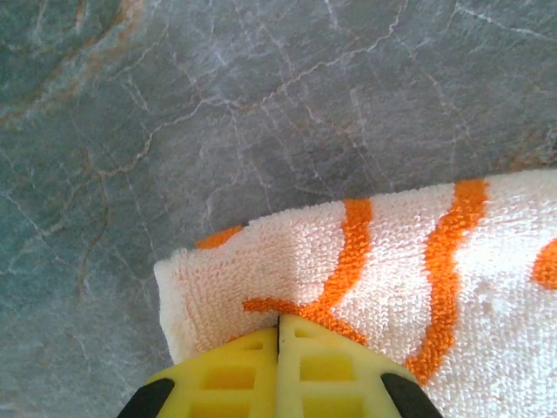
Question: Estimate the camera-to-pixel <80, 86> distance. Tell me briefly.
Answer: Looks like 98 mm.

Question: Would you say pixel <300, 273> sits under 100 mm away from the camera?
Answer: yep

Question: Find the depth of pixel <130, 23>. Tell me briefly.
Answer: I'd say 95 mm.

